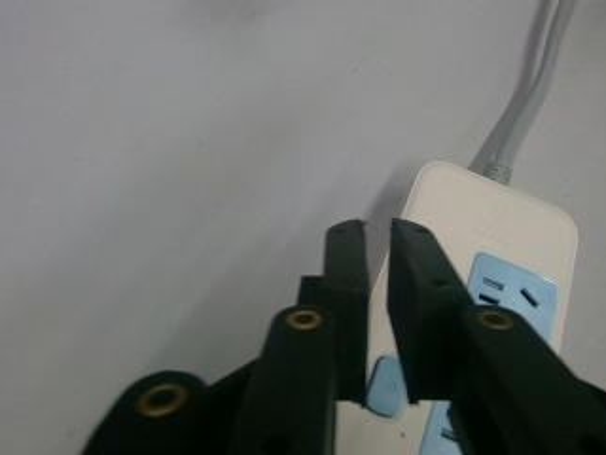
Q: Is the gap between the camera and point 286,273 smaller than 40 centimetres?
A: Yes
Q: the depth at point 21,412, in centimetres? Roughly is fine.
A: I'd estimate 16 centimetres.
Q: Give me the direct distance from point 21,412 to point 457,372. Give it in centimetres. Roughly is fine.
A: Around 16 centimetres, point to point.
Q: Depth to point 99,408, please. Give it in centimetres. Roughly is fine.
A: 16 centimetres from the camera.
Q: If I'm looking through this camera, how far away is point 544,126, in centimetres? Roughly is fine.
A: Close to 21 centimetres.
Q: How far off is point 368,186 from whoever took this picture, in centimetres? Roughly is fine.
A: It's roughly 20 centimetres from the lens.
